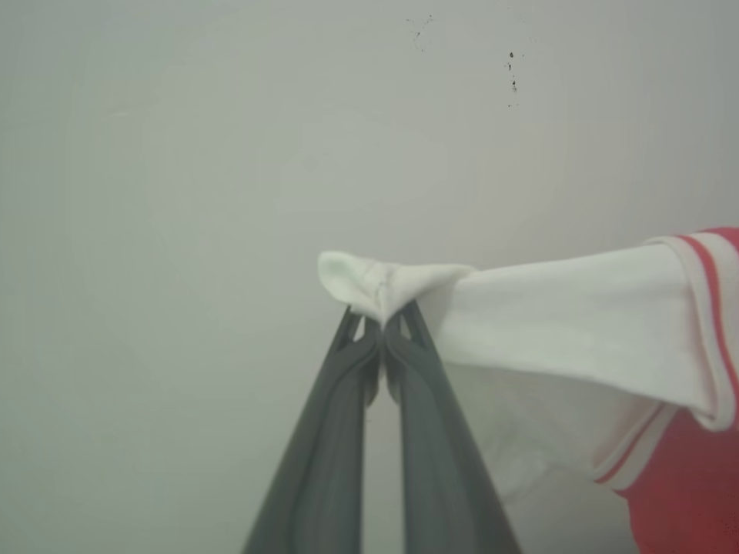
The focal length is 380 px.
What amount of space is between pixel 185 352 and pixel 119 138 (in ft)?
0.71

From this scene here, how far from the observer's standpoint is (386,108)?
0.37 metres

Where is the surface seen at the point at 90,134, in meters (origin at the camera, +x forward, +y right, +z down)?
(0.347, -0.255, -0.131)

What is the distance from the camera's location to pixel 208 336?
404 millimetres

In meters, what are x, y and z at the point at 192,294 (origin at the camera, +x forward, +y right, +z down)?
(0.392, -0.180, 0.017)

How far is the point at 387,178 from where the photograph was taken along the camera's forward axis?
380 millimetres

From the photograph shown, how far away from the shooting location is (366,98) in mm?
363

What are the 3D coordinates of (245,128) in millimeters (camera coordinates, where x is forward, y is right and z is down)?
(367, -120, -144)

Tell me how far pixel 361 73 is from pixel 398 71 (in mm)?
36

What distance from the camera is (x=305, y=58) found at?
354 mm

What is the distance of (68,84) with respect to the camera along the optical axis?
0.34 metres

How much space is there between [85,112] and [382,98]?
0.896ft

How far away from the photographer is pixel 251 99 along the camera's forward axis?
361 mm

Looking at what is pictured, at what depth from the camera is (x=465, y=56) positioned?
14.51 inches

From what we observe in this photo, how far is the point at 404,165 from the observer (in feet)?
1.24

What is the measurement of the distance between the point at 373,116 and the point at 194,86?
171 mm
